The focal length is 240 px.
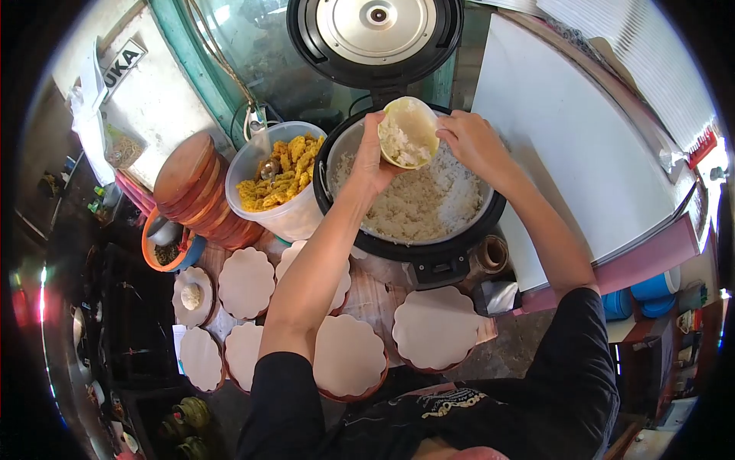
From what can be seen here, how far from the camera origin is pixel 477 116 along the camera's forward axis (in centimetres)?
26.0

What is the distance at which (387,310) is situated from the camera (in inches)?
25.74

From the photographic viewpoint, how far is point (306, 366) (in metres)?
0.573

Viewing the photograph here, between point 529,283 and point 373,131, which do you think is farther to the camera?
point 529,283

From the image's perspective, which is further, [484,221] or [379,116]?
[484,221]

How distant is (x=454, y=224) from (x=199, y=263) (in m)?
0.932

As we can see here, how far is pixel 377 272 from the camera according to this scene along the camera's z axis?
62.4cm

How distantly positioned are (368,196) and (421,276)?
144mm

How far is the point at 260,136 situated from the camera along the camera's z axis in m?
0.614

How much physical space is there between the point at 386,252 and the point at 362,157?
0.145 metres

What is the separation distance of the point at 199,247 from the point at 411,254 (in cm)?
83.0

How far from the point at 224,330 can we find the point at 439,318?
28.13 inches

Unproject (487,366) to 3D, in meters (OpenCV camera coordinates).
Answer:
(0.699, 0.815, 1.171)

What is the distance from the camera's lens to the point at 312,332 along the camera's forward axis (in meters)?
0.283

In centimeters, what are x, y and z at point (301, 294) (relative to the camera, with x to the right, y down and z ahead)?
(-8.7, 7.0, 26.5)

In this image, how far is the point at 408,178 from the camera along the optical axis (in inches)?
23.87

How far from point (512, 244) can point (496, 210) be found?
0.219 m

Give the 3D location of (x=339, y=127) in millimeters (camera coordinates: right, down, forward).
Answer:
(-75, -231, 468)

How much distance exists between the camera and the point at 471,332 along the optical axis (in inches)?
22.79

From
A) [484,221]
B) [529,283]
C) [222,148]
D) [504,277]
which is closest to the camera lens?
[484,221]

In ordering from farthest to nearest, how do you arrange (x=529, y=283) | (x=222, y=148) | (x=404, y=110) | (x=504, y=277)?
1. (x=222, y=148)
2. (x=504, y=277)
3. (x=529, y=283)
4. (x=404, y=110)

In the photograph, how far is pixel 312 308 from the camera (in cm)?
27.3

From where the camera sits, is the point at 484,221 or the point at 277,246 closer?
the point at 484,221
